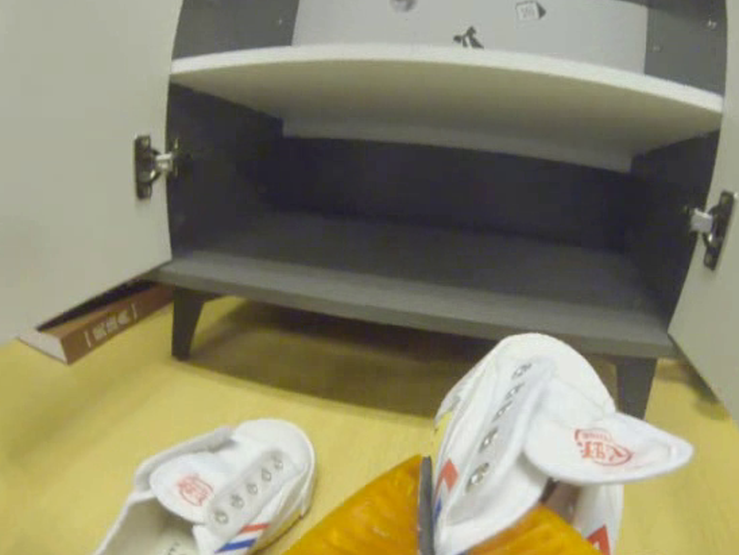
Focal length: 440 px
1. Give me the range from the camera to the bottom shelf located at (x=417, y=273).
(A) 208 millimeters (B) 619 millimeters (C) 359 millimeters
(C) 359 millimeters
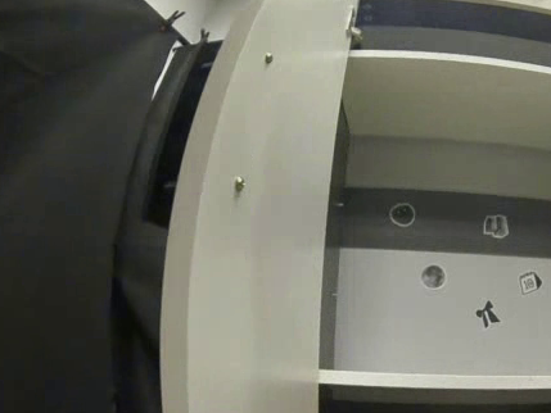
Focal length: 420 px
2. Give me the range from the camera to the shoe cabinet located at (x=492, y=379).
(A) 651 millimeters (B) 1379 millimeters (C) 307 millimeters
(C) 307 millimeters
